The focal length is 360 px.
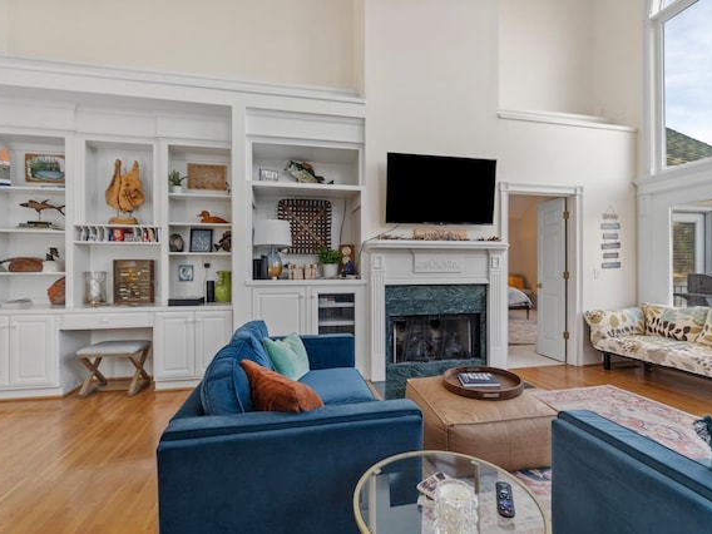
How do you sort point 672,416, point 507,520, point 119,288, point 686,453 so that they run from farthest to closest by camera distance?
point 119,288 > point 672,416 > point 686,453 > point 507,520

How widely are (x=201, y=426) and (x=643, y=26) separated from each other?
21.1 ft

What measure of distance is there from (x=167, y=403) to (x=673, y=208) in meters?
6.02

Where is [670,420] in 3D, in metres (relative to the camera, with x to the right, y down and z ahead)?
(2.51, 1.23, 2.77)

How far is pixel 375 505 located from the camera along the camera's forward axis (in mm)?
1246

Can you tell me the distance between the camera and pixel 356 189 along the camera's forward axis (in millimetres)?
3937

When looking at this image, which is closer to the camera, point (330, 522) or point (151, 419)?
point (330, 522)

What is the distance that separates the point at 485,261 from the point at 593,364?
204 centimetres

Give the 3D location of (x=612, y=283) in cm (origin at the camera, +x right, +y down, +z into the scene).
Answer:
(337, 22, 458)

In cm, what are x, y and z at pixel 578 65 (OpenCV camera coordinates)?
(330, -298, 518)

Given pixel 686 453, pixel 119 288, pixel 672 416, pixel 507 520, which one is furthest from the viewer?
pixel 119 288

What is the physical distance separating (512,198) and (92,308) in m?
7.62

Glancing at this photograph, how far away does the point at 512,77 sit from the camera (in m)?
5.06

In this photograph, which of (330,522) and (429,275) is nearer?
(330,522)

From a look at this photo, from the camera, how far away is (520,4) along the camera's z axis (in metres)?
5.06

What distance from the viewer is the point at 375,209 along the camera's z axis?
4.02 m

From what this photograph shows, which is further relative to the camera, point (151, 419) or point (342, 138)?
point (342, 138)

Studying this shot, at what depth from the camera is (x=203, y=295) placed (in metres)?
4.11

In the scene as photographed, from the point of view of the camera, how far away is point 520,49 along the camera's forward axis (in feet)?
16.6

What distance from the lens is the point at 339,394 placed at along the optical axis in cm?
213

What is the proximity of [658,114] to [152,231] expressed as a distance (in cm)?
621

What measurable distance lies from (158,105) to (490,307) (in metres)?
4.17

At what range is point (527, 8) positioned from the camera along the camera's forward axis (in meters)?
5.05
